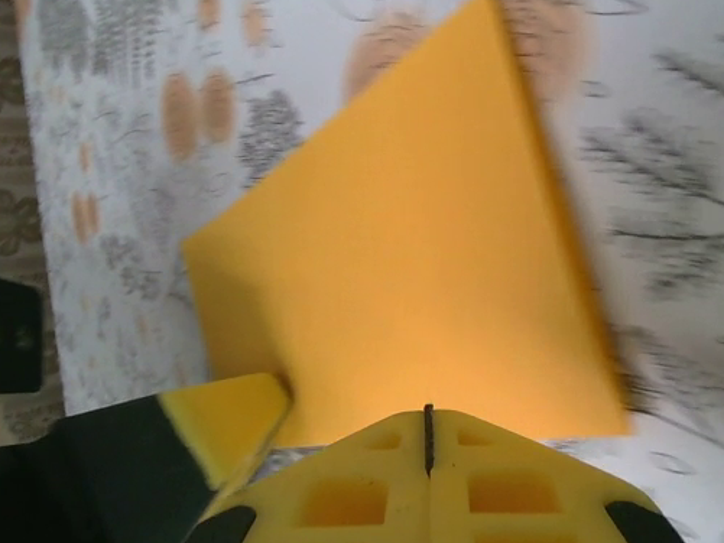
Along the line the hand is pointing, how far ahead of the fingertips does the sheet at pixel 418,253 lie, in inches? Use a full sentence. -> The fingertips would come level with the sheet at pixel 418,253 after a forward move of 2.3 inches.
